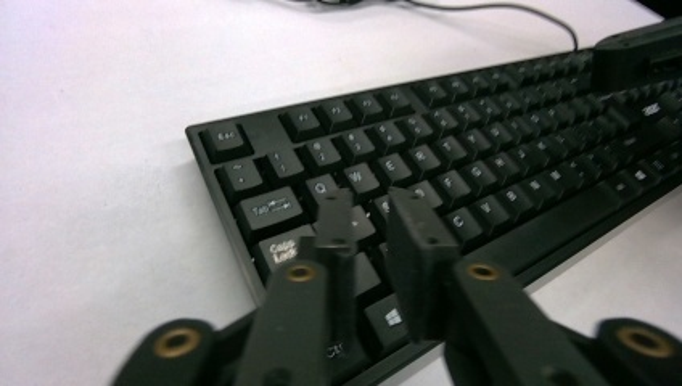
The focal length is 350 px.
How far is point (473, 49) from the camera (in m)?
0.29
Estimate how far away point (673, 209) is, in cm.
22.6
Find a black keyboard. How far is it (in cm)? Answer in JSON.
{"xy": [536, 158], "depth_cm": 19.1}
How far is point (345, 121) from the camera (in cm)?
17.3
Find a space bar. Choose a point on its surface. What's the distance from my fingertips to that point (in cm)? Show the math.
Where the fingertips would meet: at (372, 213), depth ≈ 11.2 cm
Space bar: at (515, 251), depth ≈ 15.4 cm
Forward = object depth - fingertip depth = 15.4 - 11.2 = 4.2 cm
Right of the fingertips ≈ 6.8 cm
Down from the fingertips ≈ 2.0 cm
Distance = sqrt(forward^2 + right^2 + down^2) = sqrt(4.2^2 + 6.8^2 + 2.0^2) = 8.2 cm
